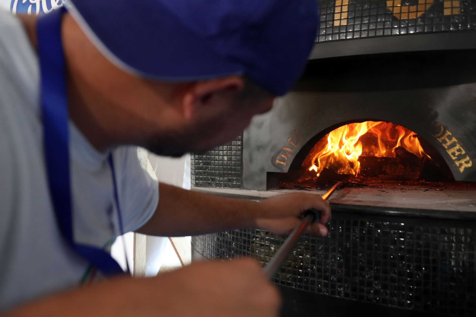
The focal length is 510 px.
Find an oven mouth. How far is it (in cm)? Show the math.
Position in the image: (365, 158)
Edges: (268, 173), (440, 156)
Span in pixels = √((440 − 268)² + (173 − 156)²) = 173 px
True span ≈ 53.0 cm
Distance from the camera = focal length × true span / span in pixels = 510 × 53.0 / 173 = 156.2 cm
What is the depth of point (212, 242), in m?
1.472
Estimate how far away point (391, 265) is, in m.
1.177
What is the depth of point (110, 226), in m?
0.734
